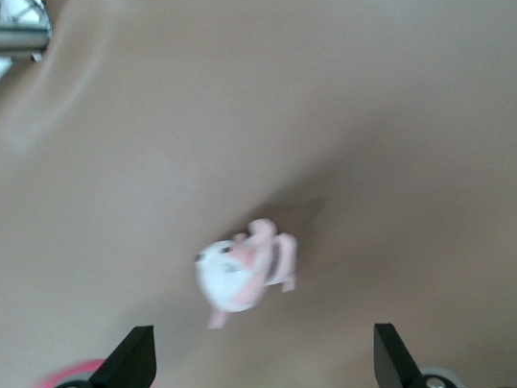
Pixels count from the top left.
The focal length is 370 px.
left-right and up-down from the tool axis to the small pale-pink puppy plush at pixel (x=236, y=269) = Left: 6.3cm, down: 9.4cm.
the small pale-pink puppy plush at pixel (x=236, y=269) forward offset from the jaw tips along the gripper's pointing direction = 37.3cm.
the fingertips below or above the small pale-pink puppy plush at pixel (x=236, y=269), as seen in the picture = Below.
